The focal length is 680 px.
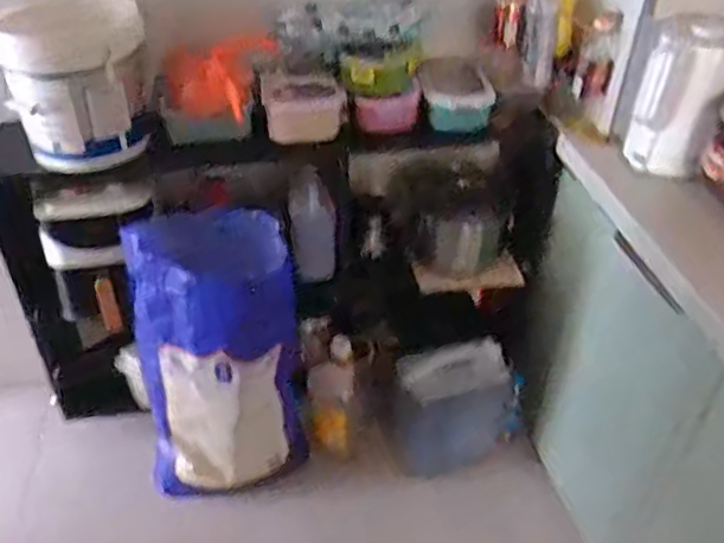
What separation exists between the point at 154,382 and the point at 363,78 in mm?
767

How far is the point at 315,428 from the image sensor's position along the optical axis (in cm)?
161.2

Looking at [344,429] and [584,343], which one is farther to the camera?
[344,429]

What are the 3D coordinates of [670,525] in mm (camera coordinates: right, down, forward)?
(498, 412, 1143)

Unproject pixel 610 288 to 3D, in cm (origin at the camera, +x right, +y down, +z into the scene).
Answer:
(42.7, 3.0, 120.7)

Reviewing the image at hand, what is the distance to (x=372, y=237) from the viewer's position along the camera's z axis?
5.099 ft

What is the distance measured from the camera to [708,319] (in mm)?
952

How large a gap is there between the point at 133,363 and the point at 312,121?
68.9 centimetres

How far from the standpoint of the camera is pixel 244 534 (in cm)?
169.6

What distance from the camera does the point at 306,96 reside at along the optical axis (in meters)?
1.338

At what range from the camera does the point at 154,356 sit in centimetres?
137.9

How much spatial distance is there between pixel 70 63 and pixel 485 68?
30.93 inches

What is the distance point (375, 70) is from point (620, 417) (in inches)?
30.59

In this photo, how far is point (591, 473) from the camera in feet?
4.337

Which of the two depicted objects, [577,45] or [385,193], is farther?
[385,193]

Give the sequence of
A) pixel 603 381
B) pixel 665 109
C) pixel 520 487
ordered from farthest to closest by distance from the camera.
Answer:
pixel 520 487, pixel 603 381, pixel 665 109

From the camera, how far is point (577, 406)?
1348mm

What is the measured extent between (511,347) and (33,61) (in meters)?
1.172

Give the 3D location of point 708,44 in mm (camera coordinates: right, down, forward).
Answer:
(538, -354, 1103)

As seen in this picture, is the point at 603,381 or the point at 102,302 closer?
the point at 603,381

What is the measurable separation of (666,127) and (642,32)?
0.186m

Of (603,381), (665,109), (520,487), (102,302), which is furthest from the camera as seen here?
(520,487)

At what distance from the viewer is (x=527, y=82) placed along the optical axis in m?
1.368
